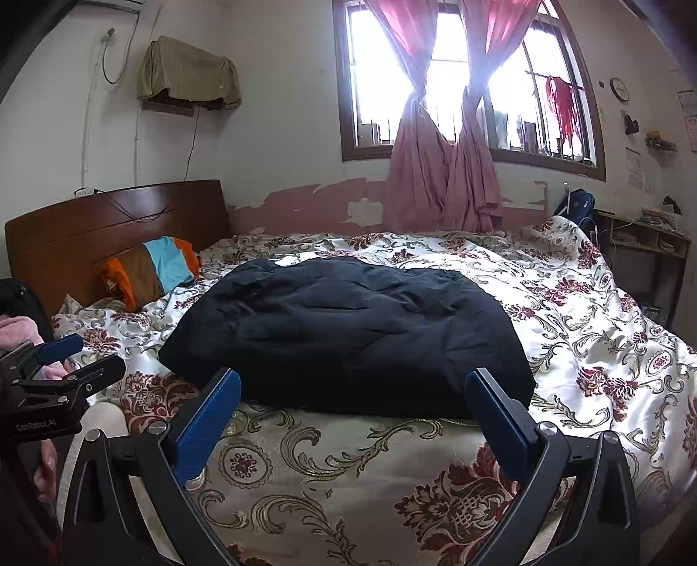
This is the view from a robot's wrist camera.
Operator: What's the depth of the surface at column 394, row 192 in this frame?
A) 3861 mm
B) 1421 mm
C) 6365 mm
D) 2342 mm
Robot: B
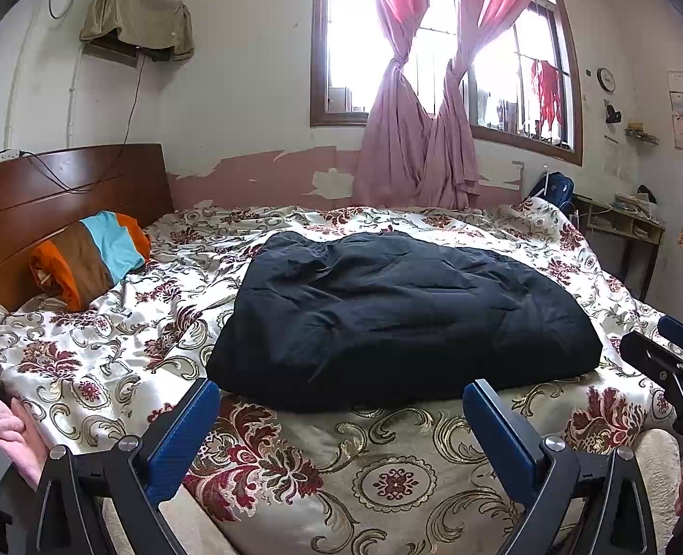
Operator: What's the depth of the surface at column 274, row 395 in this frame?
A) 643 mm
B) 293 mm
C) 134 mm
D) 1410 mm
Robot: B
